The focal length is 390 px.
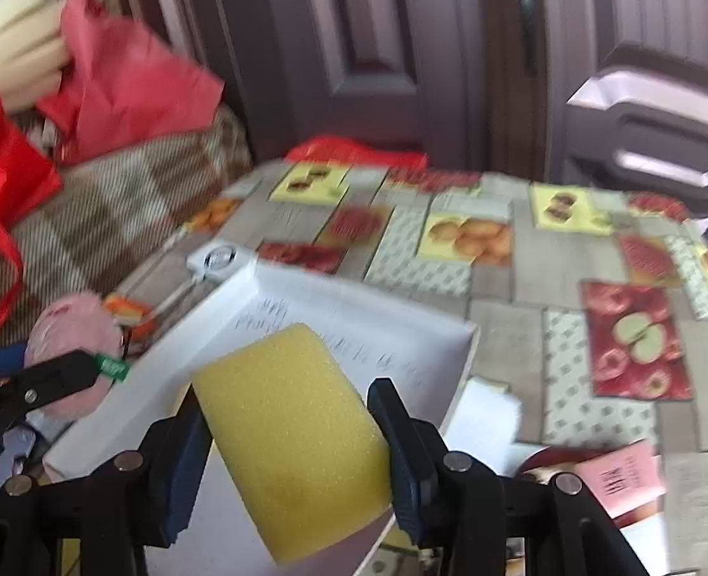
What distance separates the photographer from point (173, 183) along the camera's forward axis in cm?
62.0

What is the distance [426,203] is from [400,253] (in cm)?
12.1

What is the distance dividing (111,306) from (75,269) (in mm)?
145

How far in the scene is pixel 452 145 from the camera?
0.82 metres

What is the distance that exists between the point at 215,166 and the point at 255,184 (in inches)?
4.35

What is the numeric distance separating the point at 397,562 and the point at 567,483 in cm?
20.4

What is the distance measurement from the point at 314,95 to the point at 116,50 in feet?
1.64

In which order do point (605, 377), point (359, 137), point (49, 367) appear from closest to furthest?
point (49, 367), point (605, 377), point (359, 137)

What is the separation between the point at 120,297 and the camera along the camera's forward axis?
1.481 feet

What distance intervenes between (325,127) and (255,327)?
688 mm

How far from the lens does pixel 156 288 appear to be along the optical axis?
1.511ft

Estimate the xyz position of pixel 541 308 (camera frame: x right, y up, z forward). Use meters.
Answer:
(0.202, -0.022, 0.384)

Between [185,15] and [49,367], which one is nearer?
[49,367]

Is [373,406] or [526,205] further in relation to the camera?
[526,205]

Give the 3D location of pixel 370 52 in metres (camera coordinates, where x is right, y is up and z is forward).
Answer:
(0.055, 0.517, 0.754)

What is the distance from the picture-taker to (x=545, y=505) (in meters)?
0.07

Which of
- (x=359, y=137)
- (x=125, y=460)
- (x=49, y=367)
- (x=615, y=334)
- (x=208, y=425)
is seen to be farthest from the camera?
(x=359, y=137)

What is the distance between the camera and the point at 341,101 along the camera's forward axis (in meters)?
0.86

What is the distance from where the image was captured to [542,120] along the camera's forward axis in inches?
23.60

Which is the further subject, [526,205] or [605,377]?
[526,205]

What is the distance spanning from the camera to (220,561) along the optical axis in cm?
21.4

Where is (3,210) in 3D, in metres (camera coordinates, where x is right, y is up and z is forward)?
(-0.465, 0.108, 0.361)

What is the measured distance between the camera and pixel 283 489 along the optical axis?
84mm
